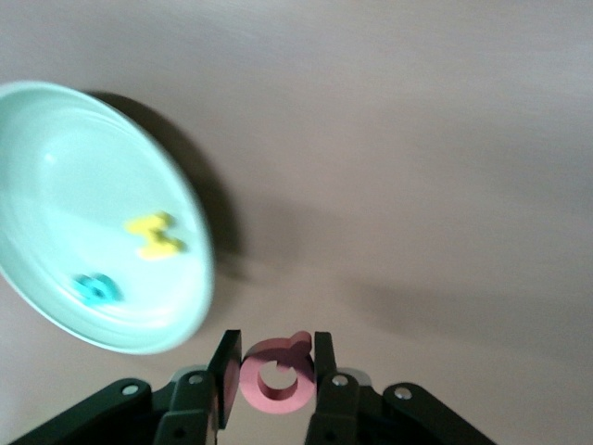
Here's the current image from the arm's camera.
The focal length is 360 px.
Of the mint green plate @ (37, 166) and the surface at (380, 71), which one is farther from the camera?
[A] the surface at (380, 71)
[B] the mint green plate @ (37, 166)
[B]
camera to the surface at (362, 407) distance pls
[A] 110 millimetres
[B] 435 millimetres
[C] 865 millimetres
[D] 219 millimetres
[A]
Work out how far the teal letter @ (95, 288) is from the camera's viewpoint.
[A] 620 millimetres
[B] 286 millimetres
[B]
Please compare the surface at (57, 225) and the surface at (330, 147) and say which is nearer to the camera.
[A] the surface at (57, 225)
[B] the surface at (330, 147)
[B]
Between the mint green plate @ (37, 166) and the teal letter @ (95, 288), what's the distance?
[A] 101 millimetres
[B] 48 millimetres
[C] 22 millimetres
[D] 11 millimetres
[A]
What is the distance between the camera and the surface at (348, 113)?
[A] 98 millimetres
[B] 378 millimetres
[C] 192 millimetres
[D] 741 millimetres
[C]
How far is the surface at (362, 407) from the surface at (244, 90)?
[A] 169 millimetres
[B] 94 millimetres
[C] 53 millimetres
[A]
